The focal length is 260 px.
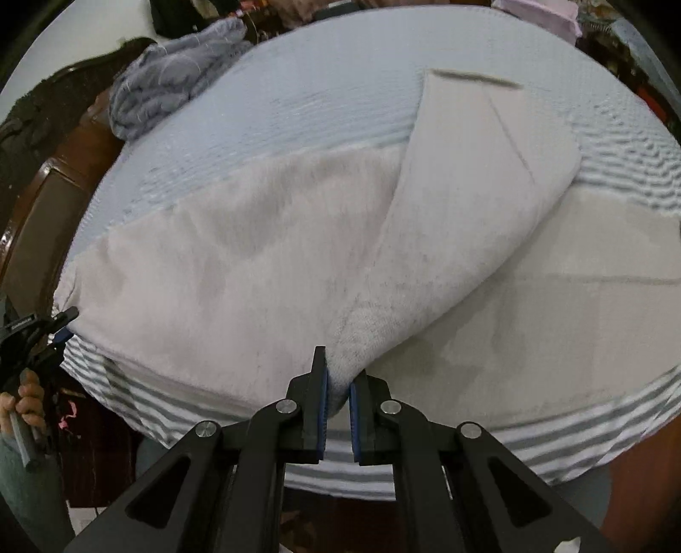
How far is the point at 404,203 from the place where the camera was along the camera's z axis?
0.186 metres

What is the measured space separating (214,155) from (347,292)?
326 mm

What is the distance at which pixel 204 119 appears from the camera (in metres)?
0.461

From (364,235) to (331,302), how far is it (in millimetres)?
57

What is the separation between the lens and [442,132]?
0.206 m

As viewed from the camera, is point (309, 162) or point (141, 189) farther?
point (141, 189)

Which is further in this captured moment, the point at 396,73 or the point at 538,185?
the point at 396,73

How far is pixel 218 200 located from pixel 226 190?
0.015m

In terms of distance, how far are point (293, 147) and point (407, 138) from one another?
0.426 feet

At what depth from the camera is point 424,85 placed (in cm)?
24.2

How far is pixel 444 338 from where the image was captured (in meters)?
0.157

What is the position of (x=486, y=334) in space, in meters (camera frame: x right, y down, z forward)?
(0.096, 0.032, 0.148)

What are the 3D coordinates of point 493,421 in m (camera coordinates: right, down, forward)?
(0.100, 0.088, 0.130)

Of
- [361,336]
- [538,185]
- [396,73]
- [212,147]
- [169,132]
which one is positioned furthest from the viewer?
[169,132]

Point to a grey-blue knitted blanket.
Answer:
(170,72)

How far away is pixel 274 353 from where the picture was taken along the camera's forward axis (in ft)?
0.629

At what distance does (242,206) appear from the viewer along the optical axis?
0.241 metres

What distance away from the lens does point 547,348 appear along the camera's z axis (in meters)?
0.130
